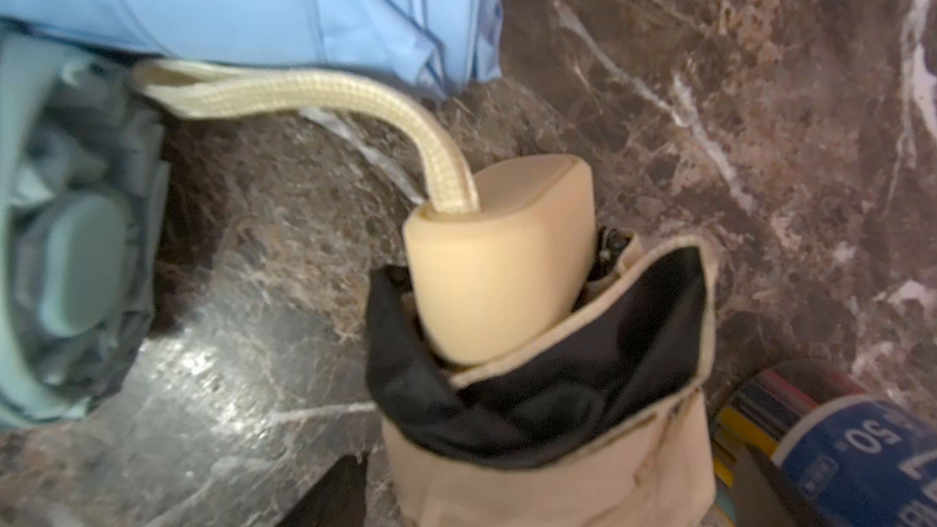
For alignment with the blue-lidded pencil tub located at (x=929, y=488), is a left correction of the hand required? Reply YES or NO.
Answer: NO
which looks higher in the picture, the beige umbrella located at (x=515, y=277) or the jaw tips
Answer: the beige umbrella located at (x=515, y=277)
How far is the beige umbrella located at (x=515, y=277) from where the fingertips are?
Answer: 5.1 centimeters
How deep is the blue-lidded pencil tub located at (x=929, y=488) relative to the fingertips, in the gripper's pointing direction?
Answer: 0.5 centimeters
